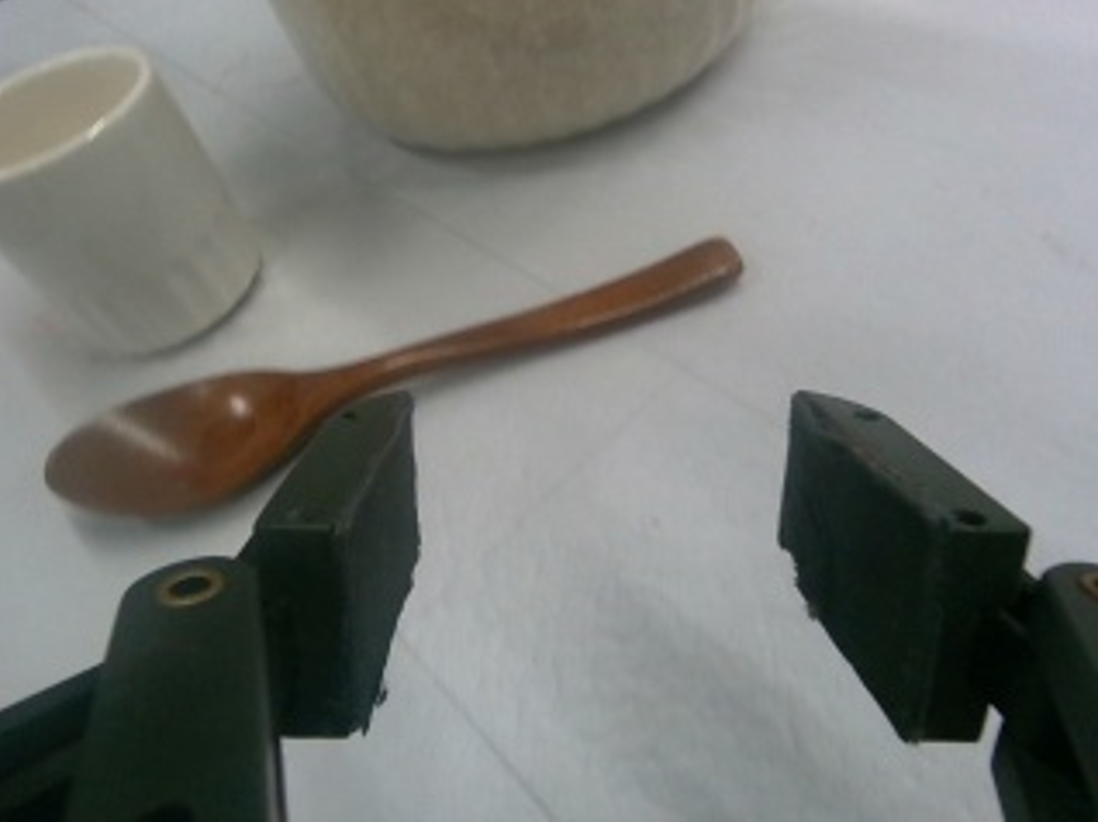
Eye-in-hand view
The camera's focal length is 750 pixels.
1. Check whether the cup measures more than 9 centimeters from side to side.
[1] Yes [2] No
[2] No
2. Need depth of the handle from the camera.
[1] 78.3 centimeters [2] 155.1 centimeters [3] 39.5 centimeters [4] 20.0 centimeters
[4] 20.0 centimeters
3. how long the cup in real life
[1] 21.8 centimeters [2] 8.7 centimeters [3] 5.5 centimeters [4] 13.8 centimeters
[2] 8.7 centimeters
4. How far would I have to move to get from the handle near <695, 271> to the cup near <70, 164> in a straight line?
[1] 55.8 centimeters [2] 15.8 centimeters [3] 29.7 centimeters [4] 104.7 centimeters
[2] 15.8 centimeters
